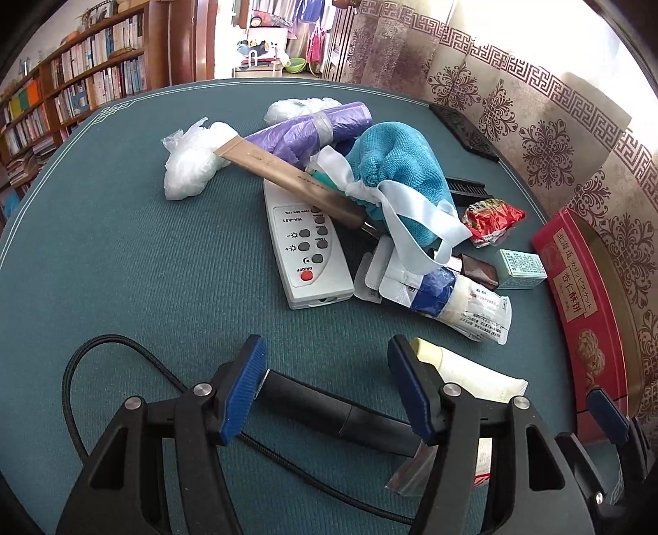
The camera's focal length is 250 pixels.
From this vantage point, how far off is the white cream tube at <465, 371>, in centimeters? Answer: about 11.3 centimeters
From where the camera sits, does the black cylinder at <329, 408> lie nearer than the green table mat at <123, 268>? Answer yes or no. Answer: yes
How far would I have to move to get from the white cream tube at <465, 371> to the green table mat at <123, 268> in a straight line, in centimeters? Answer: about 22.0 centimeters
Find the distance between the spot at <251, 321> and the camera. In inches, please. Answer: about 5.2 inches
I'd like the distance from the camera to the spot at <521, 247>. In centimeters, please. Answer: about 21.2 centimeters
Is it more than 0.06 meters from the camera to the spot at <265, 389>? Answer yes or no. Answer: yes
